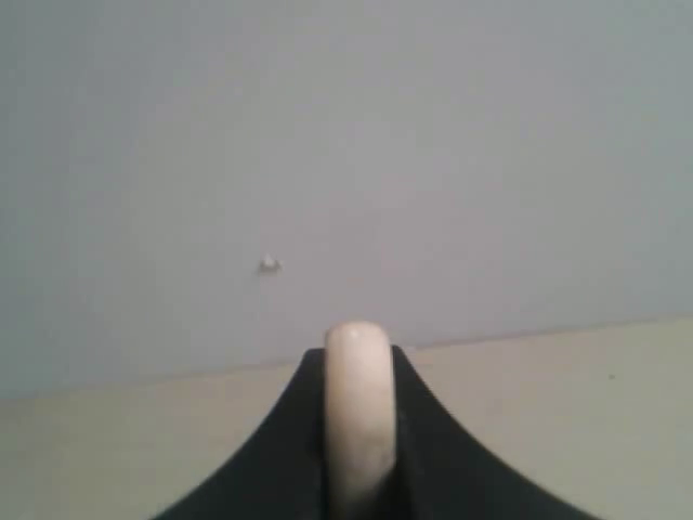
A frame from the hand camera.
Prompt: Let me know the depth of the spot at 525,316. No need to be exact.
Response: 47 cm

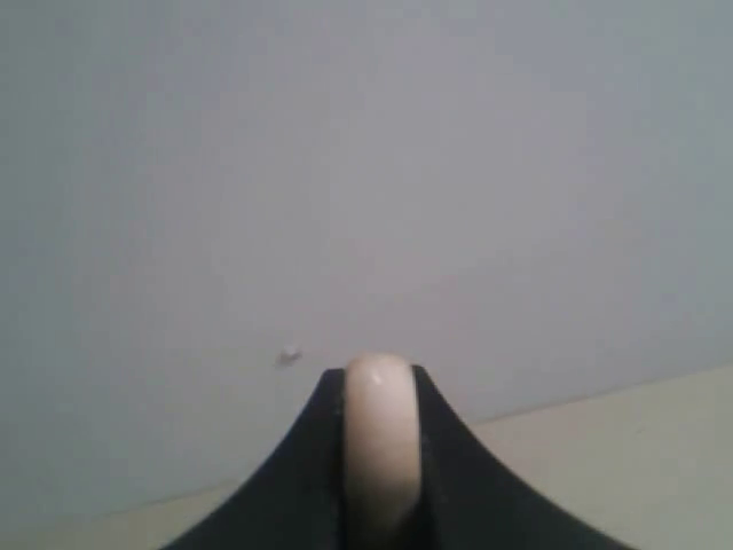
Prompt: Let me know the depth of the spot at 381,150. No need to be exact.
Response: 47 cm

